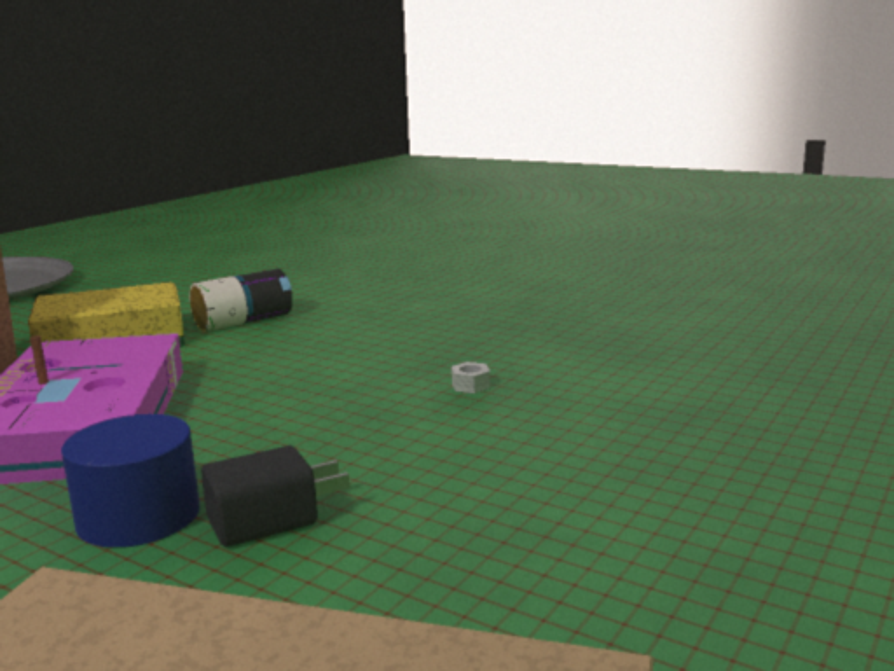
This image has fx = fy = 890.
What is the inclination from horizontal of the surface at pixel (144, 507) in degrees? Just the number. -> 90
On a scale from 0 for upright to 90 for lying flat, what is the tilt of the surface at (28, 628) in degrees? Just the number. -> 90
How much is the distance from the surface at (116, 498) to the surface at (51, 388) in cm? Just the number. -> 13
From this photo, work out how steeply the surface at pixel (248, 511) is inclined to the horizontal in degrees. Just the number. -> 90
